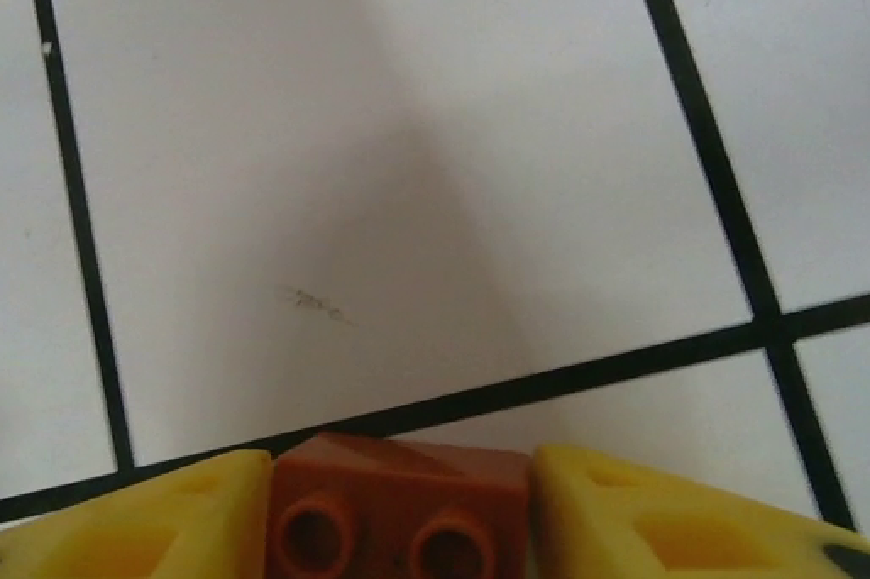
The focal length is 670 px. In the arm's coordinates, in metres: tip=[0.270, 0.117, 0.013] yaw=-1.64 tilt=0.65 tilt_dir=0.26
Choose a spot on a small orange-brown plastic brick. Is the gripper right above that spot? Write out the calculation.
Small orange-brown plastic brick: at (386, 557)
Going straight down, the gripper lands at: (400, 484)
Error right in the image ≈ 0.002 m
Error up in the image ≈ -0.005 m
Image right, in the arm's axes = (cos(yaw), sin(yaw)) = (cos(-1.64), sin(-1.64)) = (-0.069, -0.998)
Image up, in the arm's axes = (-sin(yaw), cos(yaw)) = (0.998, -0.069)
Move = error right × image right + error up × image up = 0.002 × (-0.069, -0.998) + (-0.005) × (0.998, -0.069) = (-0.005, -0.002) m
Goal = tip + move = (0.270, 0.117) + (-0.005, -0.002) = (0.265, 0.115) m
Length of the move = √((-0.005)² + (-0.002)²) = 0.005 m
Lined up (within 0.02 m)? 0.005 < 0.02, so yes
